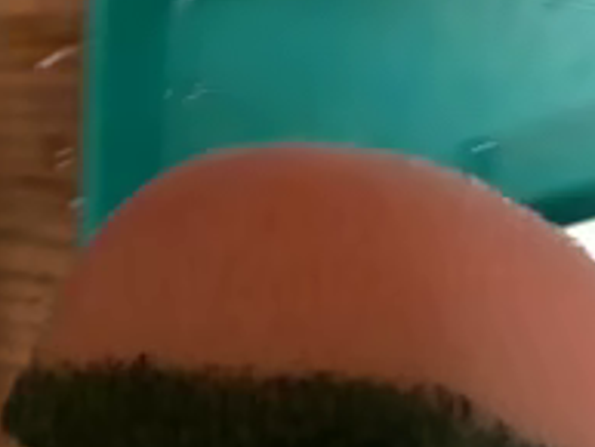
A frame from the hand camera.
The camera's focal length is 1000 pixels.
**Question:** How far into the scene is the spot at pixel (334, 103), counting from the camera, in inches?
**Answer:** 8.4 in

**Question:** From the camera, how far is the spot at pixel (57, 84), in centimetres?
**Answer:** 22.1 cm

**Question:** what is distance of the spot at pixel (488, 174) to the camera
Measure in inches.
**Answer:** 8.5 in

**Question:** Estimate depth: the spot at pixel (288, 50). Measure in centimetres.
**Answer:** 21.2 cm

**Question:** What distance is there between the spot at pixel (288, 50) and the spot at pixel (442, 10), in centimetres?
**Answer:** 3.3 cm

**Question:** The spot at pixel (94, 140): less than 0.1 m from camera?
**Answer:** nope

